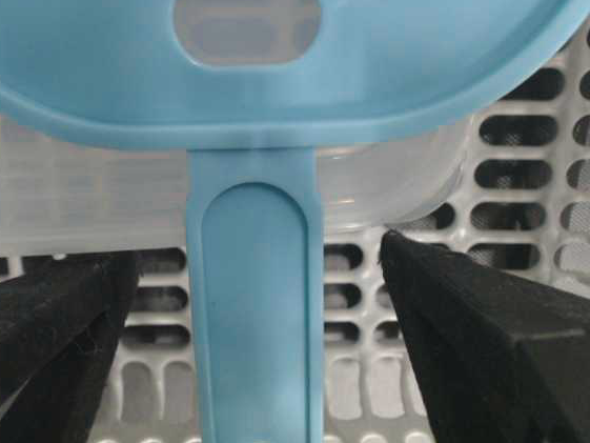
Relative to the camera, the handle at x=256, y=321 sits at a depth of 0.13 m.
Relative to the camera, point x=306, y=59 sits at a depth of 0.12 m.
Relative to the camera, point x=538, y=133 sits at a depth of 0.21 m.
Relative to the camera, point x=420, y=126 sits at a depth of 0.12 m.
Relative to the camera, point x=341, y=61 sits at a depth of 0.12 m.
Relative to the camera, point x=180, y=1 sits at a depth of 0.12 m.
